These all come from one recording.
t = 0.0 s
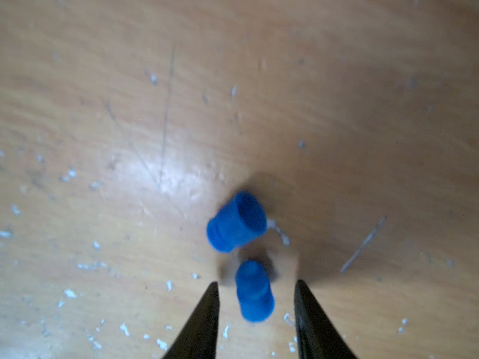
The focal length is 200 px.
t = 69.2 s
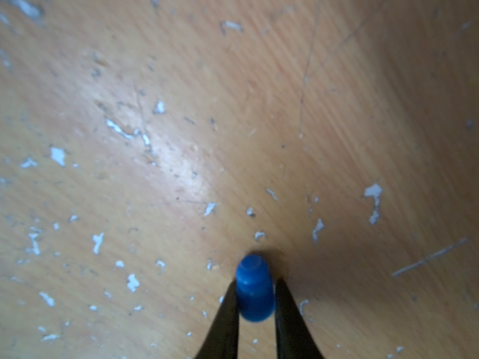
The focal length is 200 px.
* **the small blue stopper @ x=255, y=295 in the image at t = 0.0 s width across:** 1.4 centimetres
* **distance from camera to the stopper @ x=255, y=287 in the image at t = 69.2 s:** 7.9 centimetres
